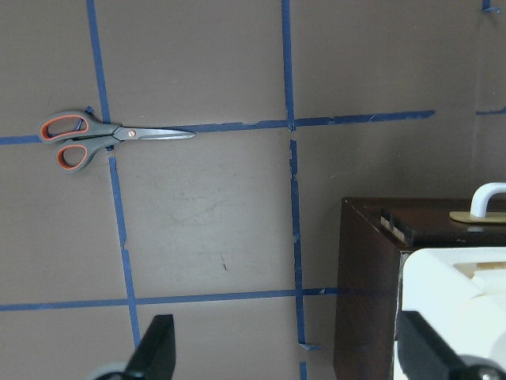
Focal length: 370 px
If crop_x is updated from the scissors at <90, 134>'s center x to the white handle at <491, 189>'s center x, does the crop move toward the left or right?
Right
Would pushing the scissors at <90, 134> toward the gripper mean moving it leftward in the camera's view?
No
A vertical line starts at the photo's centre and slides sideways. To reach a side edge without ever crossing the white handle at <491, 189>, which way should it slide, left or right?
Left
